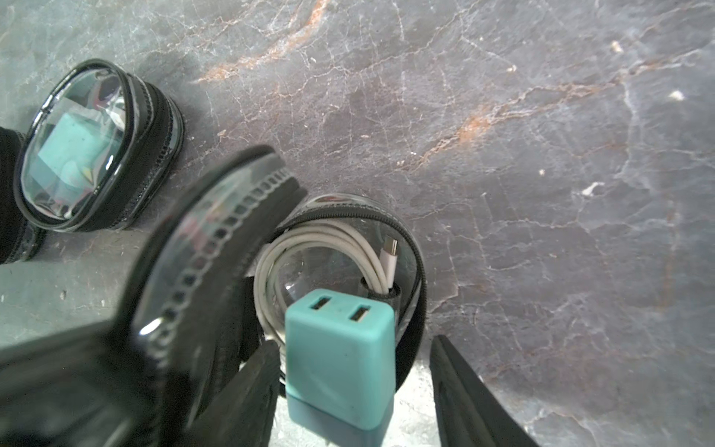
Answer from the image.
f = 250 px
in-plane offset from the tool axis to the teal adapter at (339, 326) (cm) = left: 0.4; up: 2.4
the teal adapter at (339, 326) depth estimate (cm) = 7.8
